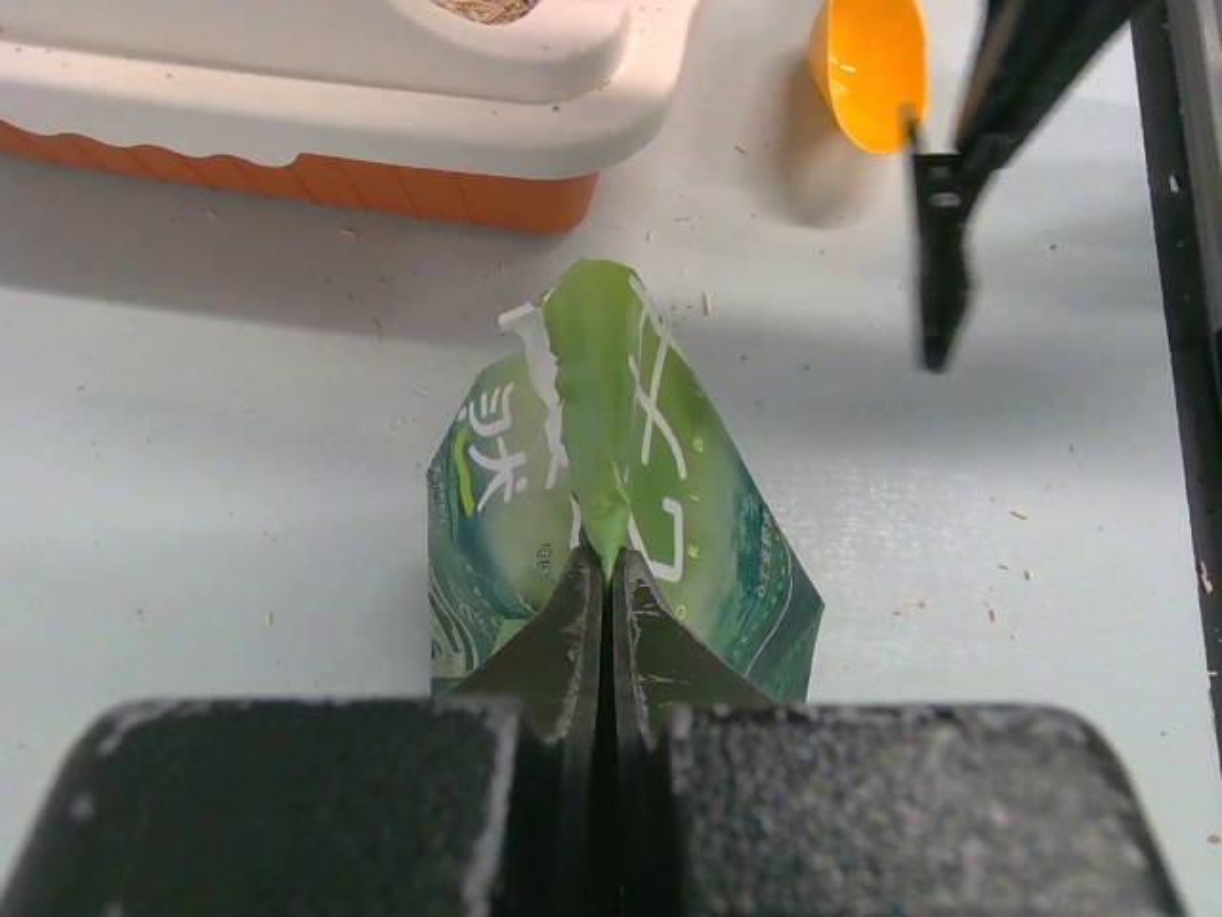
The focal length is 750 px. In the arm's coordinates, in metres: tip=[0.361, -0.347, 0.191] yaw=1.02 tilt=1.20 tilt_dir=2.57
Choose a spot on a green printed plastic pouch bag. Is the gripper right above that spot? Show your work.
Green printed plastic pouch bag: pixel (592, 430)
Spot straight below the gripper: (608, 553)
Offset right in the image ~ -0.003 m
Offset up in the image ~ 0.029 m
Image right, in the arm's axes = (cos(yaw), sin(yaw)) = (cos(1.02), sin(1.02)) = (0.523, 0.852)
Image up, in the arm's axes = (-sin(yaw), cos(yaw)) = (-0.852, 0.523)
Move = offset right * image right + offset up * image up = -0.003 * (0.523, 0.852) + 0.029 * (-0.852, 0.523) = (-0.026, 0.013) m
Target = tip + move = (0.361, -0.347) + (-0.026, 0.013) = (0.335, -0.334) m
Length of the move = sqrt((-0.026)**2 + 0.013**2) = 0.029 m
Lined up (within 0.02 m)? 0.029 >= 0.02, so no
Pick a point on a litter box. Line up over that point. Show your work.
Litter box: pixel (396, 106)
Spot straight below the gripper: (608, 553)
Offset right in the image ~ -0.077 m
Offset up in the image ~ 0.187 m
Image right, in the arm's axes = (cos(yaw), sin(yaw)) = (cos(1.02), sin(1.02)) = (0.523, 0.852)
Image up, in the arm's axes = (-sin(yaw), cos(yaw)) = (-0.852, 0.523)
Move = offset right * image right + offset up * image up = -0.077 * (0.523, 0.852) + 0.187 * (-0.852, 0.523) = (-0.200, 0.032) m
Target = tip + move = (0.361, -0.347) + (-0.200, 0.032) = (0.161, -0.315) m
Length of the move = sqrt((-0.200)**2 + 0.032**2) = 0.203 m
Lined up already (within 0.02 m)? 0.203 >= 0.02, so no
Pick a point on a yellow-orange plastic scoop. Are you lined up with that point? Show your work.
Yellow-orange plastic scoop: pixel (867, 58)
Spot straight below the gripper: (608, 553)
Offset right in the image ~ 0.134 m
Offset up in the image ~ 0.278 m
Image right, in the arm's axes = (cos(yaw), sin(yaw)) = (cos(1.02), sin(1.02)) = (0.523, 0.852)
Image up, in the arm's axes = (-sin(yaw), cos(yaw)) = (-0.852, 0.523)
Move = offset right * image right + offset up * image up = 0.134 * (0.523, 0.852) + 0.278 * (-0.852, 0.523) = (-0.167, 0.260) m
Target = tip + move = (0.361, -0.347) + (-0.167, 0.260) = (0.194, -0.087) m
Length of the move = sqrt((-0.167)**2 + 0.260**2) = 0.309 m
Lined up (within 0.02 m)? 0.309 >= 0.02, so no
